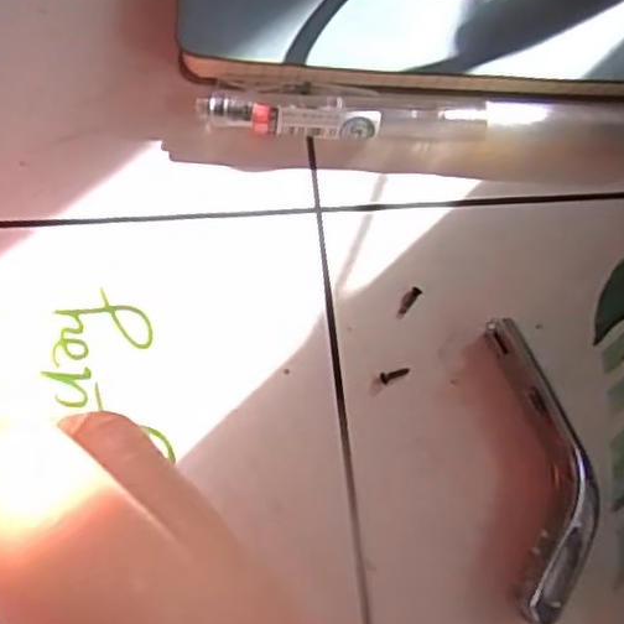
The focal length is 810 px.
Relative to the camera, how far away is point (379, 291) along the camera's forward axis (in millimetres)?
221

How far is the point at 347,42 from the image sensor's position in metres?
0.23

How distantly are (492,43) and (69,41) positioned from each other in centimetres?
12.3

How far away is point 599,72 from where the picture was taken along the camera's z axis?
0.23 meters

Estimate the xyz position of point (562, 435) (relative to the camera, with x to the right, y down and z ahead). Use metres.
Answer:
(0.061, 0.030, 0.210)

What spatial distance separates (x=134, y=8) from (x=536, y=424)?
16.2 centimetres

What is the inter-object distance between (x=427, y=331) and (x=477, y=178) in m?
0.05

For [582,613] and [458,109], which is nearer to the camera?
[582,613]

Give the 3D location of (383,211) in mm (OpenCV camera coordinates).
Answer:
(19, -29, 228)

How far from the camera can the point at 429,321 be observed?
0.22 meters

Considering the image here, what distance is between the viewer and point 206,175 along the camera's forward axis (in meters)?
0.22

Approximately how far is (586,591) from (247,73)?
15.8 cm

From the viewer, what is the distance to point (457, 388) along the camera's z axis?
216 mm

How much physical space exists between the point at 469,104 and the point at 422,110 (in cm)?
1.4

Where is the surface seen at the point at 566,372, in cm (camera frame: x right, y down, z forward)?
(6.6, 1.5, 22.1)

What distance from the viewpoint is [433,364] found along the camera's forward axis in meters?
0.22

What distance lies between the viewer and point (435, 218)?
231mm

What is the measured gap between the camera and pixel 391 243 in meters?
0.23

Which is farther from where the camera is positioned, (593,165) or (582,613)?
(593,165)

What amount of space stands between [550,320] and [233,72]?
111 millimetres
